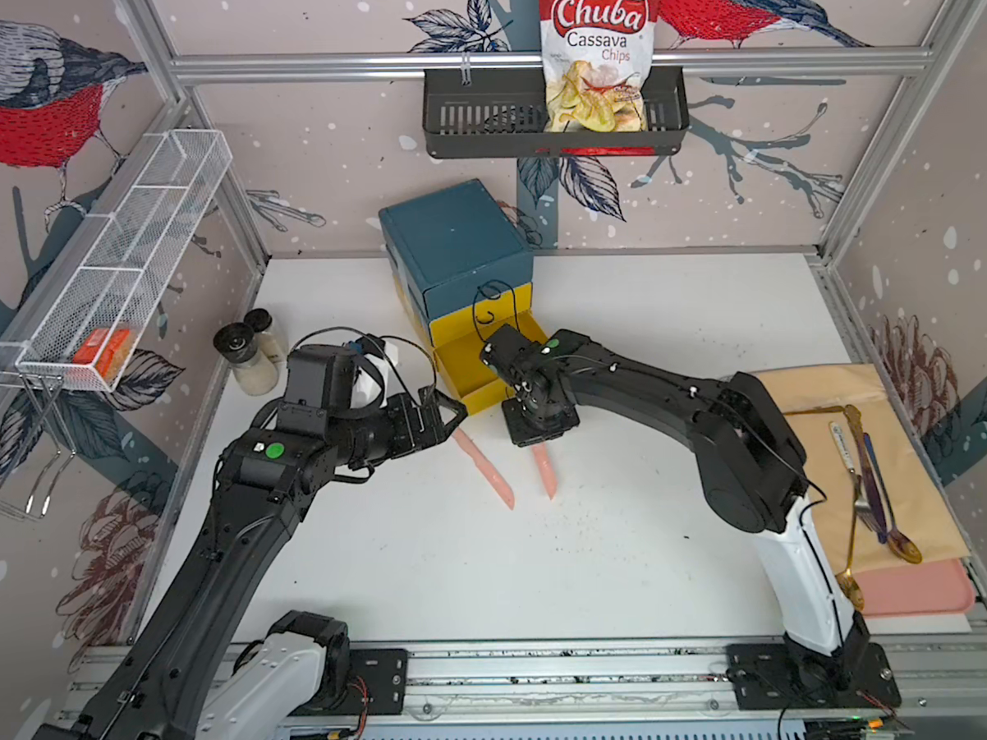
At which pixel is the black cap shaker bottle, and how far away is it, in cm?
(236, 342), 94.9 cm
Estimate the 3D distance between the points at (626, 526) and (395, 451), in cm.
40.0
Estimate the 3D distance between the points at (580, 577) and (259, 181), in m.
0.912
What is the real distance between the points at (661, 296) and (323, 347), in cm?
71.8
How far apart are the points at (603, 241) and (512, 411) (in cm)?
52.8
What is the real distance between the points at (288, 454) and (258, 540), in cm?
7.4
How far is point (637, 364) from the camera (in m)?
0.648
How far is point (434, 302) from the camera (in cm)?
89.3
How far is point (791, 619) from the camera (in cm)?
64.6
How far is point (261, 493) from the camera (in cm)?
49.5
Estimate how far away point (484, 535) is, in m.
0.869
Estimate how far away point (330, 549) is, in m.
0.854
